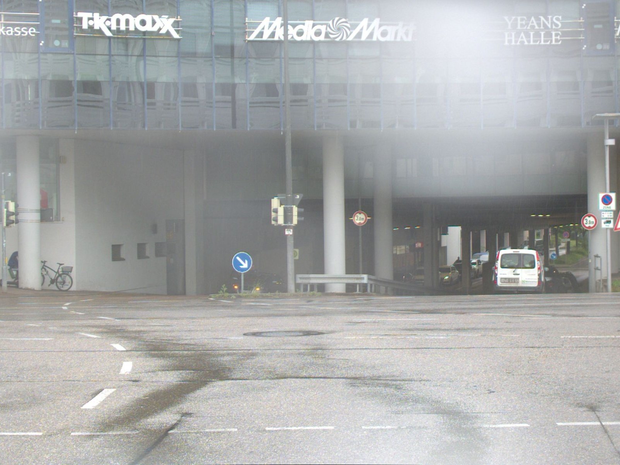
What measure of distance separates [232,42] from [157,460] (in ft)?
127

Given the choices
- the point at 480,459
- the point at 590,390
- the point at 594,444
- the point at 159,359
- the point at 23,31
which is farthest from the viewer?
the point at 23,31

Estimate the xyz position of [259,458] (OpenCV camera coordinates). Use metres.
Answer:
(-0.32, 1.42, 8.43)

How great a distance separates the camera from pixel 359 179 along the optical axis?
5885cm

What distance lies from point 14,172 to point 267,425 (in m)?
35.9

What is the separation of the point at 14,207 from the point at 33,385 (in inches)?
1461

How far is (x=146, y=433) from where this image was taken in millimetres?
9733

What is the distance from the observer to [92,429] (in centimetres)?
997

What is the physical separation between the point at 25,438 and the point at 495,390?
15.2 ft

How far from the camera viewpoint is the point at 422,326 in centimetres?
2113

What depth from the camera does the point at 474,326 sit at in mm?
20865

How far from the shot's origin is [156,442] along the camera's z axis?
921 centimetres

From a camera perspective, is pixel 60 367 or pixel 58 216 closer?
pixel 60 367

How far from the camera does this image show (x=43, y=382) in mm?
13044

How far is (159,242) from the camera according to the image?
56.4m

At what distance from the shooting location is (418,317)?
77.9 feet

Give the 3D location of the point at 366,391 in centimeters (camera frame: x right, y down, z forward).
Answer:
(51, 144, 1211)

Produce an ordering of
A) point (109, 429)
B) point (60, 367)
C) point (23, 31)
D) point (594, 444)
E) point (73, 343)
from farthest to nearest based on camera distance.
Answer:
1. point (23, 31)
2. point (73, 343)
3. point (60, 367)
4. point (109, 429)
5. point (594, 444)

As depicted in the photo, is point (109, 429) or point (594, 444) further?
point (109, 429)

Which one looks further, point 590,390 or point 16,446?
point 590,390

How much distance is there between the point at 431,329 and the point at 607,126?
1151 inches

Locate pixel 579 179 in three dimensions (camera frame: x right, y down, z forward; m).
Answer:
(11.34, -2.24, 56.03)

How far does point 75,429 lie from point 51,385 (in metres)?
2.98
